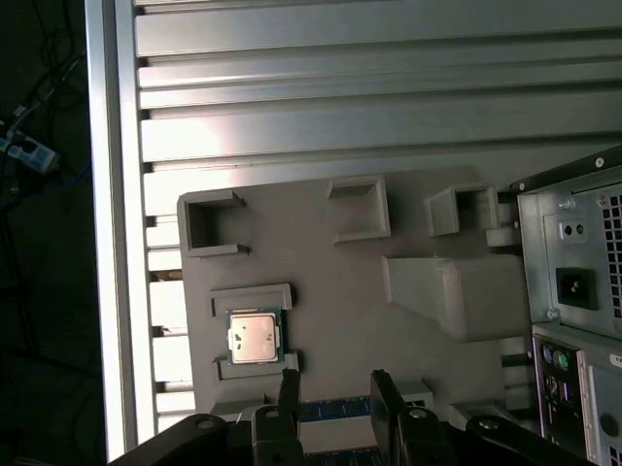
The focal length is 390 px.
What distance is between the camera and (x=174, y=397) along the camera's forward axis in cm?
27.5

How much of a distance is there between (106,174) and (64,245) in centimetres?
100.2

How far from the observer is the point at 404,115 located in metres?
0.285

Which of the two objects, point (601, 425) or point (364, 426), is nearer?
point (601, 425)

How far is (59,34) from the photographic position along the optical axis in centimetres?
113.3

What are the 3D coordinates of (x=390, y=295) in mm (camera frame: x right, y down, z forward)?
(56, 40, 270)

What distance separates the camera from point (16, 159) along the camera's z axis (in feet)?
3.557

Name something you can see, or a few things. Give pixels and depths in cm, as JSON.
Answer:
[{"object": "cpu", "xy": [254, 337], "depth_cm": 25.6}]

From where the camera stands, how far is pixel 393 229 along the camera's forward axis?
27.3 centimetres

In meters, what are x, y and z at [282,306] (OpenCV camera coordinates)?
(-0.020, 0.046, 0.261)

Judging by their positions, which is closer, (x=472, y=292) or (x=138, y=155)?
(x=472, y=292)

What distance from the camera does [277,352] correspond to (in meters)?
0.257

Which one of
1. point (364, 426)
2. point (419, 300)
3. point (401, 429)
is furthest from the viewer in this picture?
point (364, 426)

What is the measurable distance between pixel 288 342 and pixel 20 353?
3.841ft

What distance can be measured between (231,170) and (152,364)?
0.152 meters

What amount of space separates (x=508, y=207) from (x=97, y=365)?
1.170 meters

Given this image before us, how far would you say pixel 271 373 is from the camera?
25.9 cm

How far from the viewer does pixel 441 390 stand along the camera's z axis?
0.884 feet
